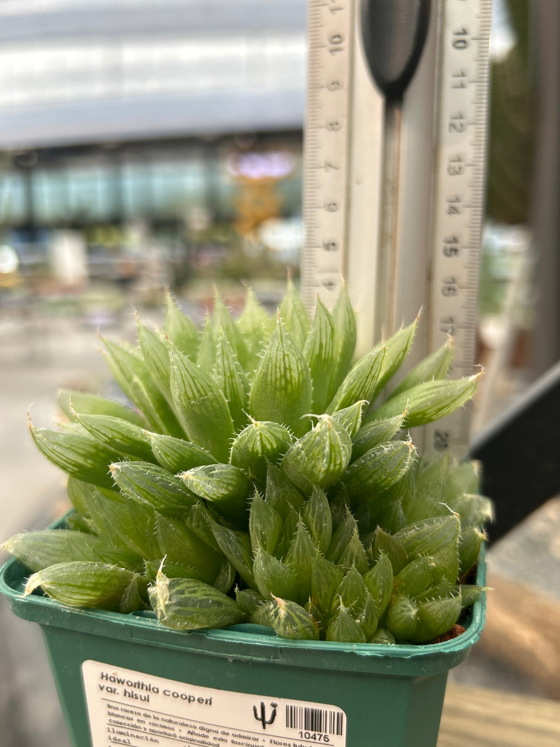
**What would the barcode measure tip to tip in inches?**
0.4

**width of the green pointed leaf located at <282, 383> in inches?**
0.5

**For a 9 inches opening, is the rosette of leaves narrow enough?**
yes

